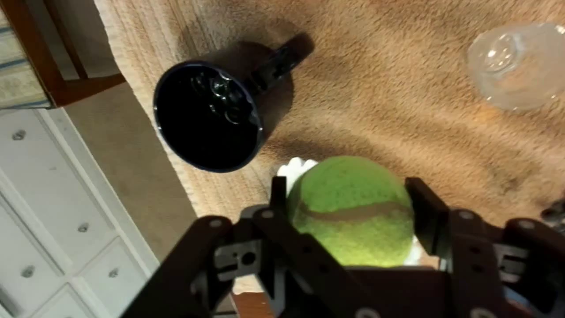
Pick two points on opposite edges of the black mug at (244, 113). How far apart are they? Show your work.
True span ≈ 8.1 cm
Opposite edges: (221, 49), (258, 150)
Span in pixels = √((258 − 221)² + (150 − 49)²) = 108 px
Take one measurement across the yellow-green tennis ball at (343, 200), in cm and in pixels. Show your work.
True span ≈ 5.9 cm
Opposite edges: (306, 171), (409, 251)
Span in pixels = √((409 − 306)² + (251 − 171)²) = 130 px
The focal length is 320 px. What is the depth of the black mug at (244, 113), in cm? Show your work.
Distance = focal length × true span / span in pixels = 320 × 8.1 / 108 = 24.0 cm
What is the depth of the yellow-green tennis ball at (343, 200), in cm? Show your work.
Distance = focal length × true span / span in pixels = 320 × 5.9 / 130 = 14.5 cm
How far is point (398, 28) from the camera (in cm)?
24.8
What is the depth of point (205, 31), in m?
0.293
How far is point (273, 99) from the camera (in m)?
0.242
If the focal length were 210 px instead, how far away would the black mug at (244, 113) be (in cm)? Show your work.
Distance = focal length × true span / span in pixels = 210 × 8.1 / 108 = 15.8 cm
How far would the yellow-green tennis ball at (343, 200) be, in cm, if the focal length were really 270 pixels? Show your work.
Distance = focal length × true span / span in pixels = 270 × 5.9 / 130 = 12.3 cm
